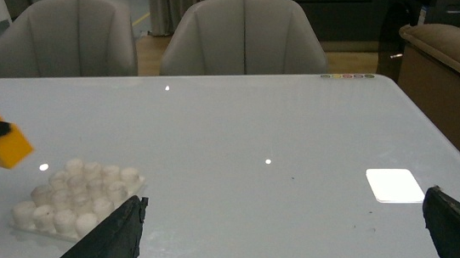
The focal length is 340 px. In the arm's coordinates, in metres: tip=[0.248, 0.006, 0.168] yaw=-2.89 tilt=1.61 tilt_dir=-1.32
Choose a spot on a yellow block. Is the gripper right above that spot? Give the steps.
Yellow block: pixel (1, 148)
Going straight down, the gripper lands: below the picture
Gap right in the picture ≈ -0.246 m
Gap up in the picture ≈ 0.197 m
Picture right, in the arm's axes = (cos(yaw), sin(yaw)) = (cos(-2.89), sin(-2.89)) = (-0.969, -0.249)
Picture up, in the arm's axes = (-sin(yaw), cos(yaw)) = (0.249, -0.969)
Move = gap right × picture right + gap up × picture up = -0.246 × (-0.969, -0.249) + 0.197 × (0.249, -0.969) = (0.287, -0.130) m
Target = tip + move = (0.248, 0.006) + (0.287, -0.130) = (0.535, -0.124) m
Length of the move = √(0.287² + (-0.130)²) = 0.315 m
Lined up (within 0.02 m)? 0.315 ≥ 0.02, so no
